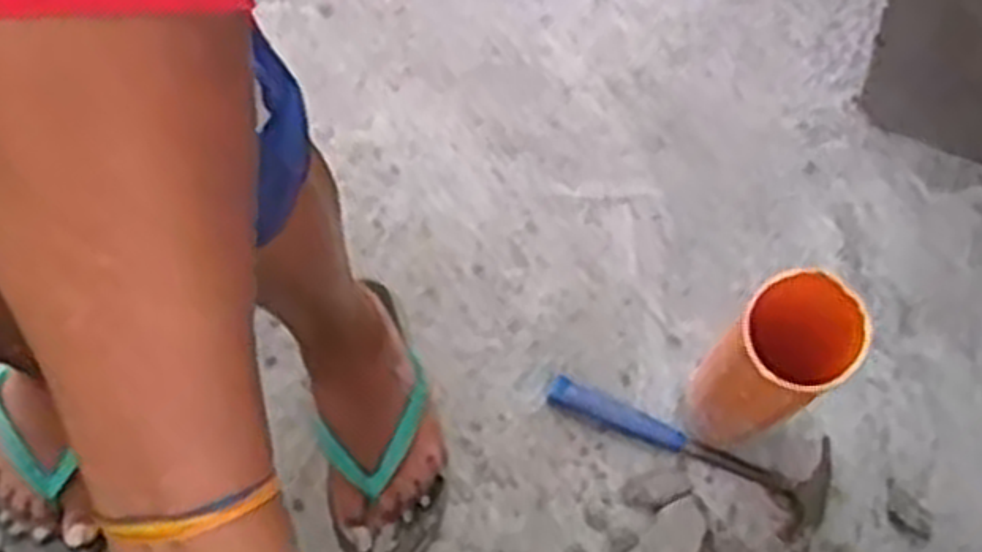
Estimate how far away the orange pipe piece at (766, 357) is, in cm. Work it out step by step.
Edges: (697, 437), (848, 286)
Actual span across the line of sight ≈ 16.6 cm
Span in pixels = sqrt((848 - 697)^2 + (437 - 286)^2) = 214 px
Focal length ≈ 1250 px
Distance from the camera = focal length * actual span / span in pixels = 1250 * 16.6 / 214 = 97.0 cm
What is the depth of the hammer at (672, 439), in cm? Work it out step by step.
Edges: (547, 402), (831, 470)
Actual span across the line of sight ≈ 26.1 cm
Span in pixels = sqrt((831 - 547)^2 + (470 - 402)^2) = 292 px
Distance from the camera = focal length * actual span / span in pixels = 1250 * 26.1 / 292 = 111.7 cm
